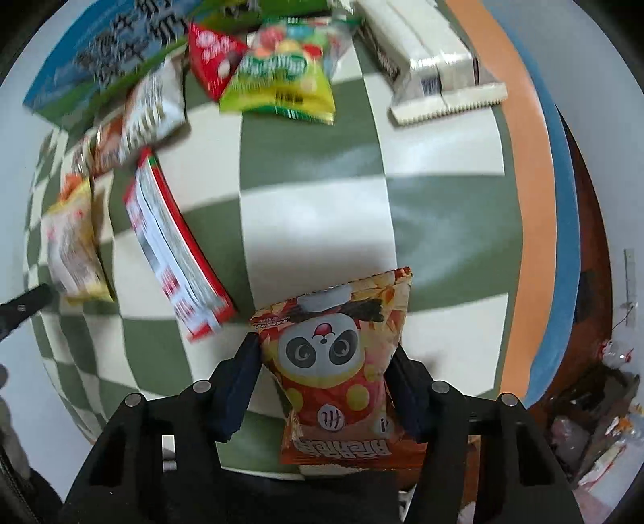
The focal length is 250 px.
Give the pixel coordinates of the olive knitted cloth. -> Not in frame
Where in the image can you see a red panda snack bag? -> (337, 362)
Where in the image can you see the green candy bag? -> (281, 77)
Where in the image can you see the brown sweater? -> Not in the image
